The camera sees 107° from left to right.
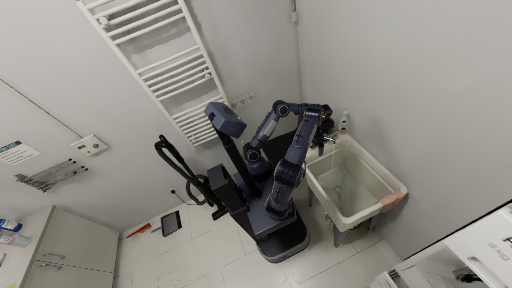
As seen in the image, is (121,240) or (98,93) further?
(121,240)

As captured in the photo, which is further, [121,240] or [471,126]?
[121,240]

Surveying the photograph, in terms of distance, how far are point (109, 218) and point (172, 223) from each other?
2.185 ft

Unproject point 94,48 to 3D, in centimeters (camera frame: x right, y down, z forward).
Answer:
(-95.9, -56.7, 113.6)

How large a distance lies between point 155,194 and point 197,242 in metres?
0.707

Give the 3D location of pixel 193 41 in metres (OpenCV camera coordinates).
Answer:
(-0.423, -0.694, 1.296)

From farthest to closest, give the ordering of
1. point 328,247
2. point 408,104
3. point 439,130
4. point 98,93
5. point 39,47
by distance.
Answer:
1. point 328,247
2. point 98,93
3. point 39,47
4. point 408,104
5. point 439,130

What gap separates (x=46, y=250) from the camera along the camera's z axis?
154.1 cm

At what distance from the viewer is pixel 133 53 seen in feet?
4.004

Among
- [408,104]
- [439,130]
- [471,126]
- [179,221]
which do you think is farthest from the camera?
[179,221]

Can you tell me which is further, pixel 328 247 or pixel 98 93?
pixel 328 247

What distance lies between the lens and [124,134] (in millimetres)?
1555

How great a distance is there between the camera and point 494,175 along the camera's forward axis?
27.11 inches

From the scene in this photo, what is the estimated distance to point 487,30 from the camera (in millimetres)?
547

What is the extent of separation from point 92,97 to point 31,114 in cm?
37.1

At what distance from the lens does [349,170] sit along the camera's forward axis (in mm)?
1607

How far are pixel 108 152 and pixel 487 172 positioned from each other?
7.479ft

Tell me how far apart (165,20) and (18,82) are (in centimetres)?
93.4

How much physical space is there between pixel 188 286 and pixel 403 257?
189.8cm

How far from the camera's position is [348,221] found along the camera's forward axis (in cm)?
108.7

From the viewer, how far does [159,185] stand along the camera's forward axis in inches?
81.80

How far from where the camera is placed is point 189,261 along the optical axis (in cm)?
196.9

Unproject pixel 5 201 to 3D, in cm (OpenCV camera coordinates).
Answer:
(-205.2, 47.1, 156.7)
